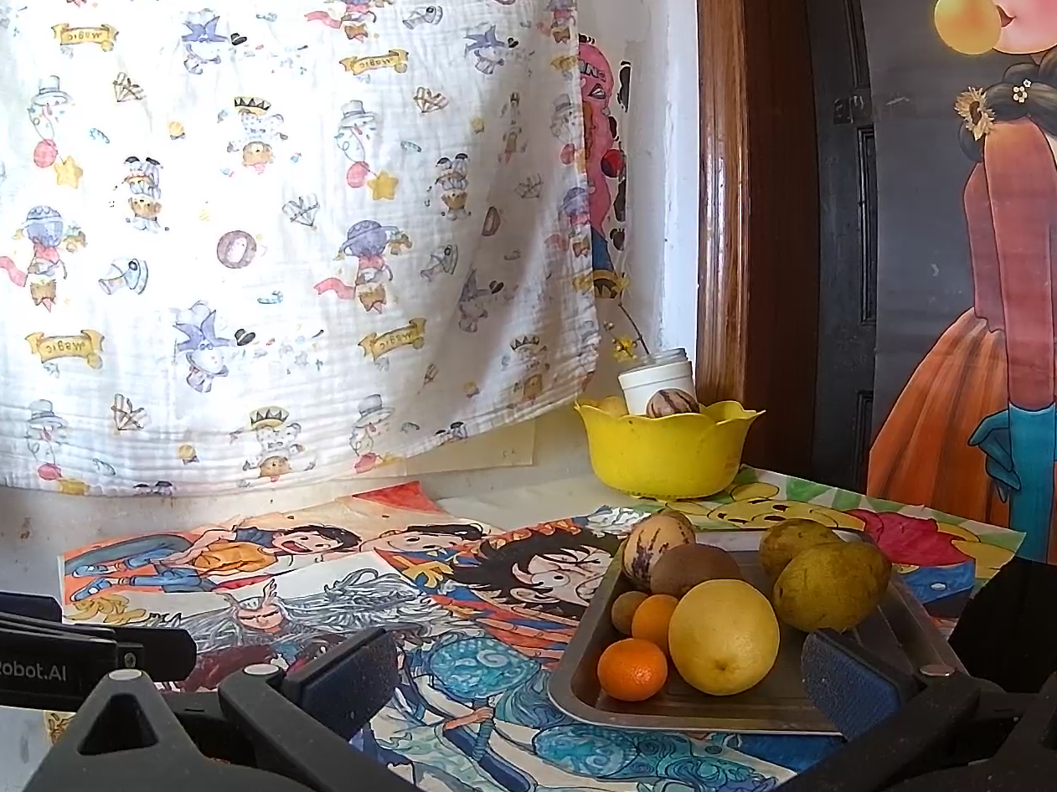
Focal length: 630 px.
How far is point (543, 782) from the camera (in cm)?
22.2
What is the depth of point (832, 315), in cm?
91.7
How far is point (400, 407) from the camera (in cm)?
58.3
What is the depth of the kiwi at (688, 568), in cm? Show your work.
Real size ≈ 5.1 cm
Edge pixels: (651, 580), (732, 556)
Size in pixels = √((732 − 651)² + (580 − 556)²) = 84 px
Depth = focal length × real size / size in pixels = 630 × 5.1 / 84 = 38.2 cm
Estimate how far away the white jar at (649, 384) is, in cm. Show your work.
Real size ≈ 7.9 cm
Edge pixels: (624, 393), (692, 370)
Size in pixels = √((692 − 624)² + (393 − 370)²) = 72 px
Depth = focal length × real size / size in pixels = 630 × 7.9 / 72 = 69.1 cm
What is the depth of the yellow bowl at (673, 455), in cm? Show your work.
Real size ≈ 17.0 cm
Edge pixels: (590, 451), (742, 450)
Size in pixels = √((742 − 590)² + (451 − 450)²) = 152 px
Depth = focal length × real size / size in pixels = 630 × 17.0 / 152 = 70.5 cm
